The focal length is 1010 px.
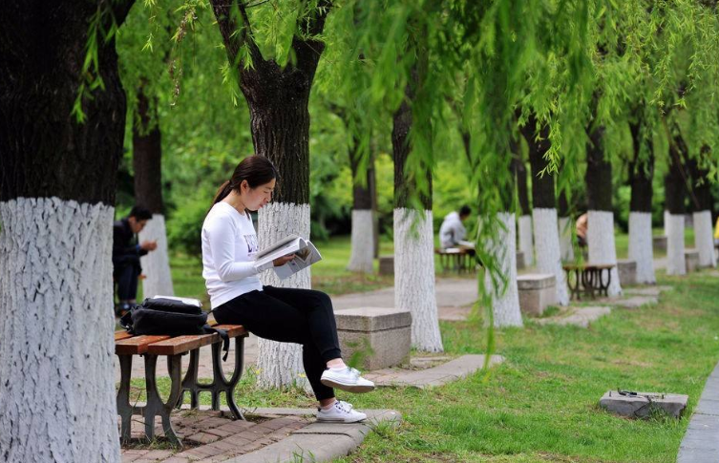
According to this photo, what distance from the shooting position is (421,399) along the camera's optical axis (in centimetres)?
830

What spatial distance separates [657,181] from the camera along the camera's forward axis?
50406 millimetres

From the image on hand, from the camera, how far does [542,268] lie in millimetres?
18109

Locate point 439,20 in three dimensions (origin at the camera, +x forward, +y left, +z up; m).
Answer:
(4.24, -0.34, 0.89)

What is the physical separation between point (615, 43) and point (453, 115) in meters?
12.7

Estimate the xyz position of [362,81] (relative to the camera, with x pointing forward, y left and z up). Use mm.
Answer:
(4418, -13, 656)

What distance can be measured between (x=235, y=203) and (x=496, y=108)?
3035 millimetres

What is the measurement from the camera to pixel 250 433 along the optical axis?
255 inches

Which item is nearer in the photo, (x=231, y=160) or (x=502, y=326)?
(x=502, y=326)

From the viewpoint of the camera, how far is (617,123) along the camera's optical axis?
18.6 meters

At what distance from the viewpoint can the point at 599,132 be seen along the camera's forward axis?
19266mm

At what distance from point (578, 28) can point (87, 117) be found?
2.30m

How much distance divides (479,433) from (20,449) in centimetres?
352

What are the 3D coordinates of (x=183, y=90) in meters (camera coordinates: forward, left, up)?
(16.20, 2.82, 2.27)

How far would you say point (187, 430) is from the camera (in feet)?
21.3

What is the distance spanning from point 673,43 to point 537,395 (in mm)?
3394

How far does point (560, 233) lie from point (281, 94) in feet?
48.2

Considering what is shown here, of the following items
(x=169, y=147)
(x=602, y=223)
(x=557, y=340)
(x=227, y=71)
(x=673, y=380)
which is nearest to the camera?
(x=227, y=71)

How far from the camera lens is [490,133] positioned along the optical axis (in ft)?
14.0

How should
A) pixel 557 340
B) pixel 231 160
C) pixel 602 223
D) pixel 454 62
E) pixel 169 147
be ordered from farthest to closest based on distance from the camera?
1. pixel 231 160
2. pixel 169 147
3. pixel 602 223
4. pixel 557 340
5. pixel 454 62

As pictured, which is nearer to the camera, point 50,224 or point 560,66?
point 50,224

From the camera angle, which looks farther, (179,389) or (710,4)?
(710,4)

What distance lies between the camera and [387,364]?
32.3ft
